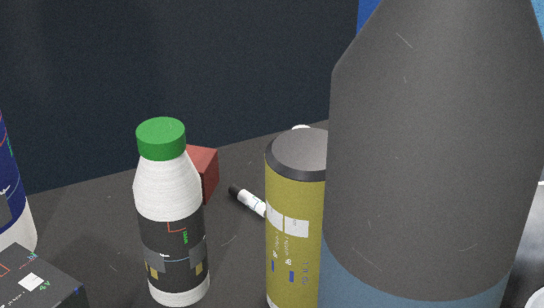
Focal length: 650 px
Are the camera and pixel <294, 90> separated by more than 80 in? No.
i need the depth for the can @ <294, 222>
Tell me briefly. Depth: 16 in.
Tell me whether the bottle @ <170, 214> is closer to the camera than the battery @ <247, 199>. Yes.
